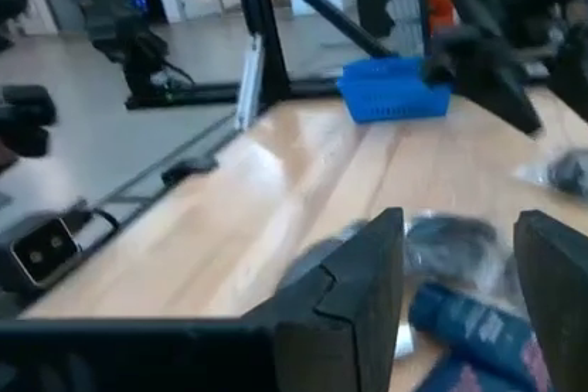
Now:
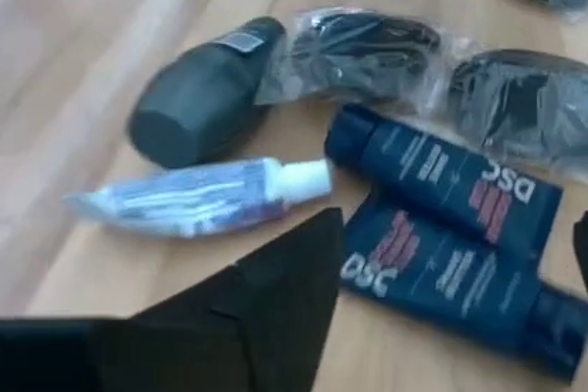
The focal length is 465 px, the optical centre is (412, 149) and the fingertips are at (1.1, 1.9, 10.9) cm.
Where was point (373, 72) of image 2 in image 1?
[444, 258]
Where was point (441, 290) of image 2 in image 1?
out of view
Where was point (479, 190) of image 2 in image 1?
[528, 349]
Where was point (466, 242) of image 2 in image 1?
[519, 390]
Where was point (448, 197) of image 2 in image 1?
[504, 354]
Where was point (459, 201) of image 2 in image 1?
[513, 357]
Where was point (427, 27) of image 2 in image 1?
[486, 225]
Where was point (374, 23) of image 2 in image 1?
[445, 222]
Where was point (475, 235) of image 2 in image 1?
[527, 386]
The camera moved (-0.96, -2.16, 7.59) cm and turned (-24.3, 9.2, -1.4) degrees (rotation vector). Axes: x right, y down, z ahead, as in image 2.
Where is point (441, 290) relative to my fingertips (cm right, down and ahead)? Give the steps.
In image 1: out of view, so can't triangulate
Estimated depth ≈ 16.1 cm
Right of the camera = (x - centre x) × depth / focal length = (441 - 412) × 16.1 / 465 = 1.0 cm
Down from the camera = (y - centre y) × depth / focal length = (290 - 149) × 16.1 / 465 = 4.9 cm
Offset = (right, down, depth) - fingertips = (1.0, 4.9, 16.1) - (1.1, 1.9, 10.9) = (-0.1, 3.0, 5.2) cm
If I closed now, would that point be between the fingertips? no
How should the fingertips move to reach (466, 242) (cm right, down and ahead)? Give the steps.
In image 1: (519, 390)
Lens distortion: small
Corrected for the turn = (519, 390) rotated by (24.3, -9.2, 1.4) degrees = (431, 173)
Disparity in y = 173 - 242 = -69 px
Pixels from centre = 173 - 149 = 24 px
Depth = (focal length × move down - pixels from centre × move ahead) / disparity = (465 × (-2.16) - 24 × 7.59) / (-69) = (-1004.4 - 182.16) / (-69) = -1186.56 / (-69) = 17.2 cm
Right of the camera = (x - centre x) × depth / focal length = (466 - 412) × 17.2 / 465 = 2.0 cm
Down from the camera = (y - centre y) × depth / focal length = (242 - 149) × 17.2 / 465 = 3.4 cm
Offset = (right, down, depth) - fingertips = (2.0, 3.4, 17.2) - (1.1, 1.9, 10.9) = (0.9, 1.5, 6.3) cm
If I closed now, would that point be between the fingertips? no
